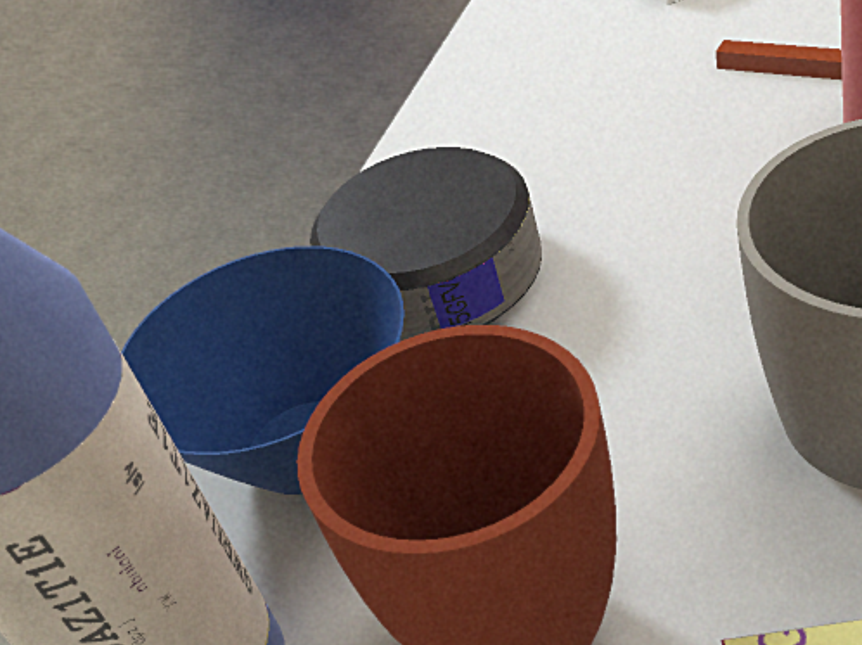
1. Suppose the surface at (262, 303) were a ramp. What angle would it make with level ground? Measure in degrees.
63 deg
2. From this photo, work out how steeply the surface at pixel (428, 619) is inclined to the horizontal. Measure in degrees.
86 deg
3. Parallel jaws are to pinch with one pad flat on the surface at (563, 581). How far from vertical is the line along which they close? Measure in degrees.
86 deg
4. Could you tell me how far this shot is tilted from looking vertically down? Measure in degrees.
51 deg
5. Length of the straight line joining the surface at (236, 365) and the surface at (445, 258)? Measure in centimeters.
8.4 centimeters
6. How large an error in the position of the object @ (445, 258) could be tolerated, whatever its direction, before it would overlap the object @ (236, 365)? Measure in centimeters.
1.3 centimeters
